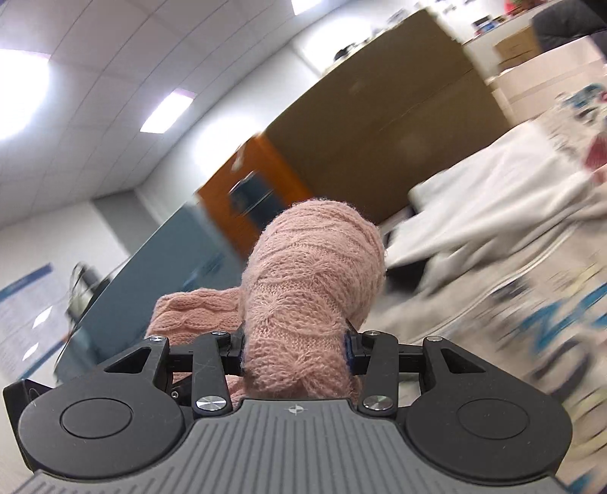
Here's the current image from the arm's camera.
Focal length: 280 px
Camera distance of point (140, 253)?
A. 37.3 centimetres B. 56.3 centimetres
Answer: B. 56.3 centimetres
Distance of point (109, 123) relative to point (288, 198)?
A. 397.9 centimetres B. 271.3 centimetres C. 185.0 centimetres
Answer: B. 271.3 centimetres
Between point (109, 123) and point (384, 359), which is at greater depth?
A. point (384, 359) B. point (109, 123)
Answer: B. point (109, 123)
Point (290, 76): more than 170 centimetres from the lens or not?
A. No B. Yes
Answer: B. Yes
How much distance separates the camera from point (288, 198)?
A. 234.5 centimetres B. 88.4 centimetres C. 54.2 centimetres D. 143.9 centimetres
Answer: C. 54.2 centimetres
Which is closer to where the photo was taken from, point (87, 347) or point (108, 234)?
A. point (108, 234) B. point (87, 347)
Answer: B. point (87, 347)
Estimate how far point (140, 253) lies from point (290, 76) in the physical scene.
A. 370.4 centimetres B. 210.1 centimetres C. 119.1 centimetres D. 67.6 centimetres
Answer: A. 370.4 centimetres
